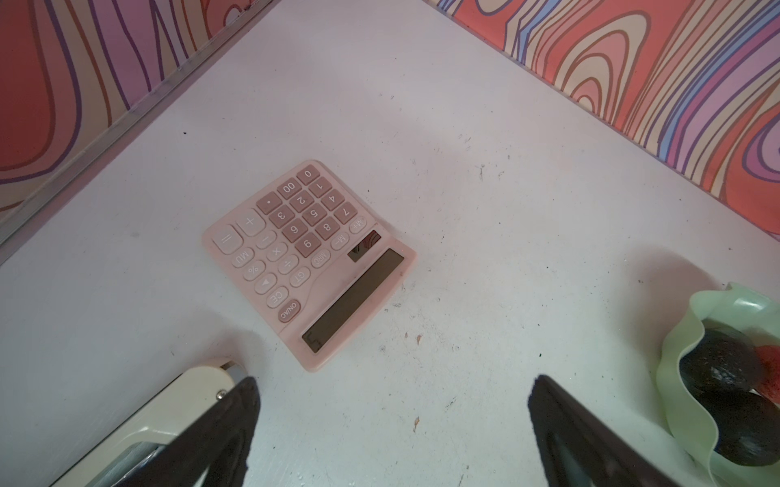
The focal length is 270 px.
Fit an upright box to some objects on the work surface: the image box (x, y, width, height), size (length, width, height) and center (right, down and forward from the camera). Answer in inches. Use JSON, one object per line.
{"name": "pink calculator", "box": [202, 160, 215, 211], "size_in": [5.5, 4.7, 1.6], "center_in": [-2.6, 0.2, 9.2]}

